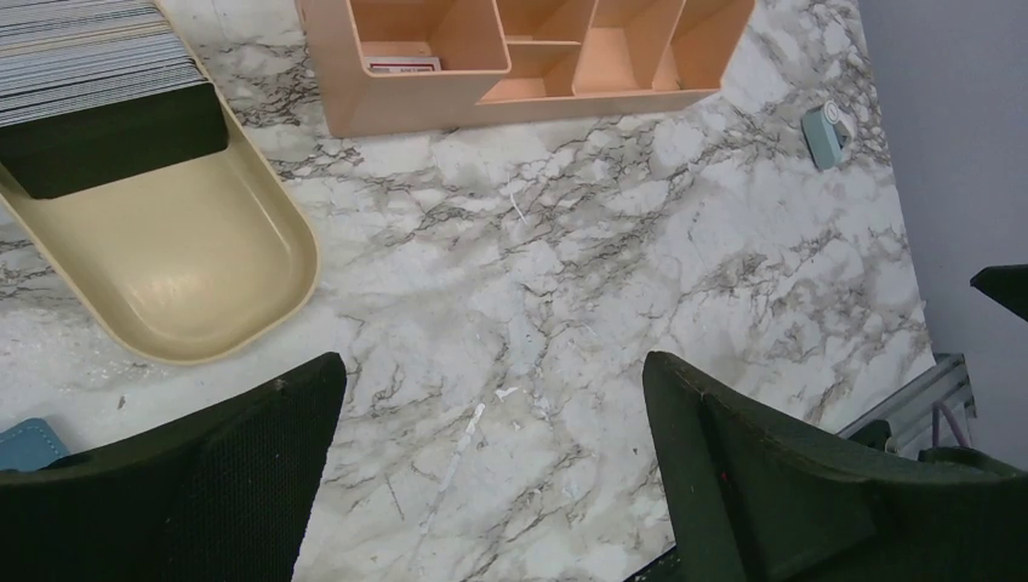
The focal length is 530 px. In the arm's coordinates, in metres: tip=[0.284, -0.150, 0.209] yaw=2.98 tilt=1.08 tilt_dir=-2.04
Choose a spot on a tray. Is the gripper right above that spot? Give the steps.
Tray: at (183, 273)
Going straight down, the gripper lands at: (345, 363)
Gap right in the picture ≈ -0.087 m
Gap up in the picture ≈ 0.048 m
Picture right, in the arm's axes = (cos(yaw), sin(yaw)) = (cos(2.98), sin(2.98)) = (-0.987, 0.161)
Picture up, in the arm's axes = (-sin(yaw), cos(yaw)) = (-0.161, -0.987)
Move = gap right × picture right + gap up × picture up = -0.087 × (-0.987, 0.161) + 0.048 × (-0.161, -0.987) = (0.078, -0.061) m
New position = tip + move = (0.284, -0.150) + (0.078, -0.061) = (0.362, -0.211) m
Length of the move = √(0.078² + (-0.061)²) = 0.099 m
Lined up (within 0.02 m)? 0.099 ≥ 0.02, so no
